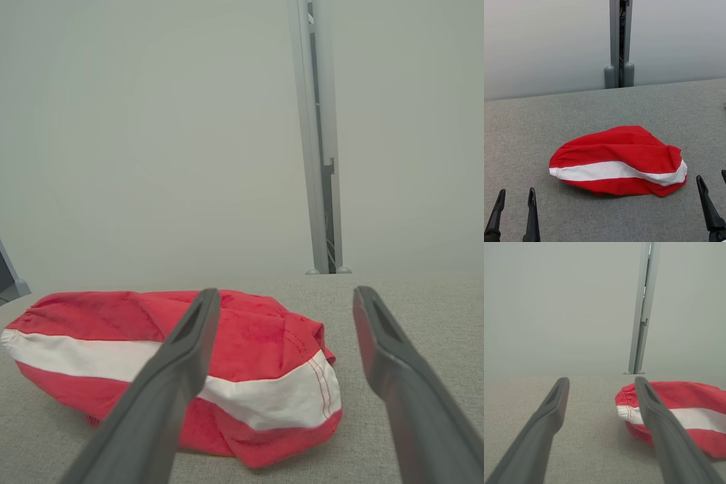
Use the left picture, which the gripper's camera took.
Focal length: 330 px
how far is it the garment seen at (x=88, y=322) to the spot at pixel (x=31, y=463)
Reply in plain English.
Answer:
Between the garment seen at (x=88, y=322) and the spot at pixel (x=31, y=463), the distance is 11.1 cm.
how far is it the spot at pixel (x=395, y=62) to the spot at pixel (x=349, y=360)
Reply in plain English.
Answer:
Between the spot at pixel (x=395, y=62) and the spot at pixel (x=349, y=360), the distance is 58.7 cm.
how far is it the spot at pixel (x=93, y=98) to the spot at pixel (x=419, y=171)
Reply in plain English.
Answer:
Between the spot at pixel (x=93, y=98) and the spot at pixel (x=419, y=171), the distance is 75.1 cm.
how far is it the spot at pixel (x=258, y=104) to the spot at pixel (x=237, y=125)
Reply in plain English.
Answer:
Between the spot at pixel (x=258, y=104) and the spot at pixel (x=237, y=125), the distance is 6.4 cm.
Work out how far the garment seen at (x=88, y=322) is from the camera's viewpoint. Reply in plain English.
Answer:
The garment seen at (x=88, y=322) appears at a camera distance of 28.4 cm.
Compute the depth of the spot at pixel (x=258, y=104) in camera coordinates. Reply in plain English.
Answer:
In this image, the depth of the spot at pixel (x=258, y=104) is roughly 72.3 cm.
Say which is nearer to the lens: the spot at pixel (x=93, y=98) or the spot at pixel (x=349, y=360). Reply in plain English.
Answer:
Checking the spot at pixel (x=93, y=98) against the spot at pixel (x=349, y=360), the one with less depth is the spot at pixel (x=349, y=360).
